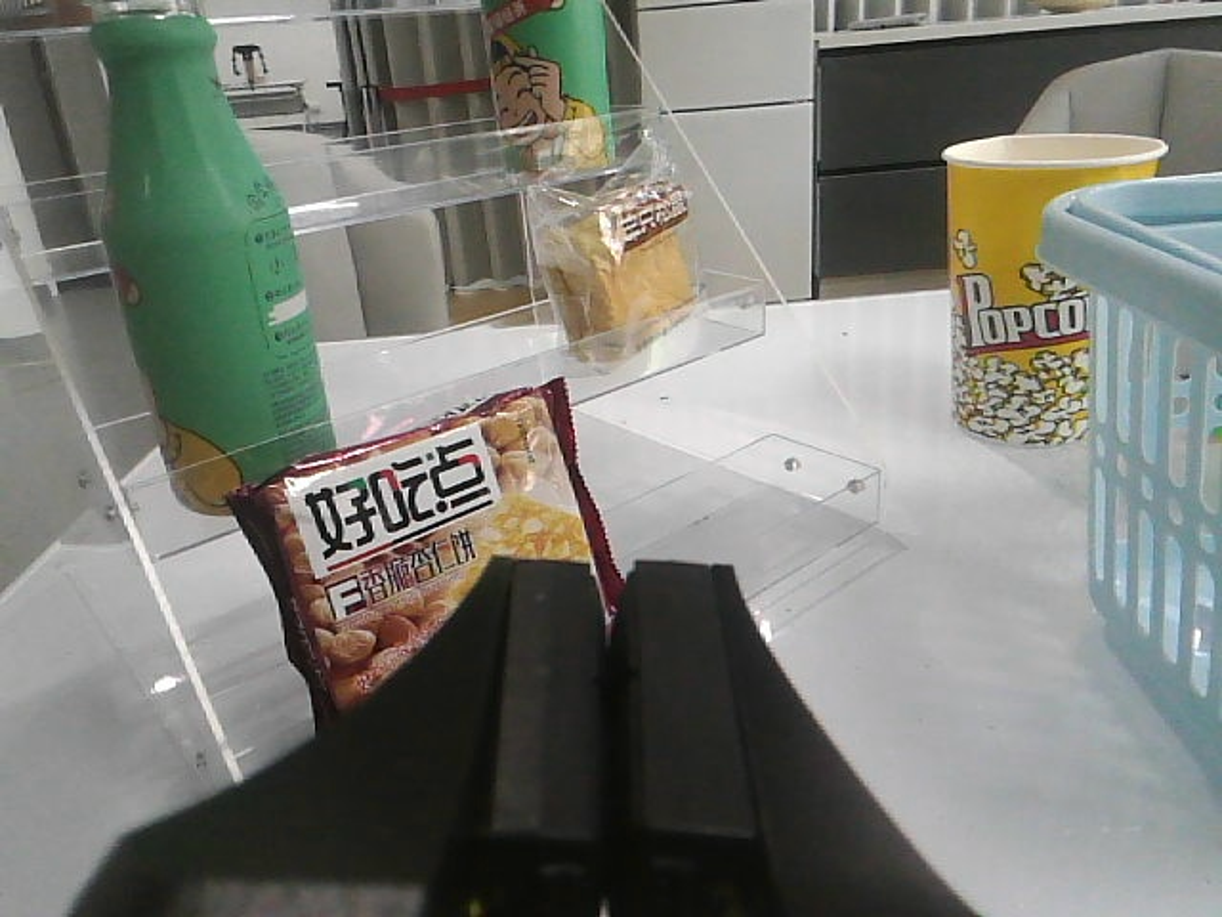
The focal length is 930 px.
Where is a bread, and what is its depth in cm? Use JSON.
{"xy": [615, 268], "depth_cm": 46.4}
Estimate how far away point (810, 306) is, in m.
0.907
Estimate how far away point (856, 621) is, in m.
0.437
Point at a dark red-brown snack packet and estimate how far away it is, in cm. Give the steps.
Position in the image: (430, 554)
Opposite edges: (279, 604), (585, 487)
Size in pixels = √((585 - 279)² + (604 - 487)²) = 328 px
True size ≈ 13.5 cm
Distance from the camera = focal length · true size / size in pixels = 930 · 13.5 / 328 = 38.3 cm
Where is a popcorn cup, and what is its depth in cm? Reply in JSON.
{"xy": [1041, 287], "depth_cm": 54.3}
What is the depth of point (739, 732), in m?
0.082
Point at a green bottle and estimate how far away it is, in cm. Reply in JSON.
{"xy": [201, 268], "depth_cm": 33.3}
